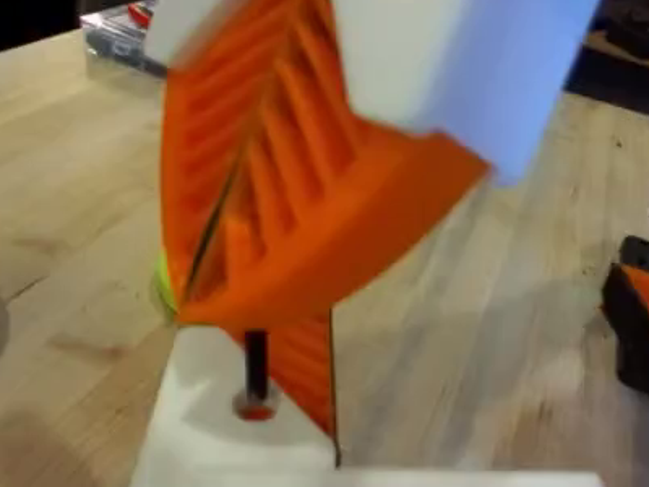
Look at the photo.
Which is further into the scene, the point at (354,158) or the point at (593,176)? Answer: The point at (593,176)
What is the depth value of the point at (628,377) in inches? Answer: ~15.7 inches
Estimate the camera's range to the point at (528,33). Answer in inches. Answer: ~3.8 inches
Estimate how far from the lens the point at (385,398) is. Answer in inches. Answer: ~14.2 inches
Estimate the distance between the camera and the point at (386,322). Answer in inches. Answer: ~16.5 inches
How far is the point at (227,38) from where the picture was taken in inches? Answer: ~5.8 inches
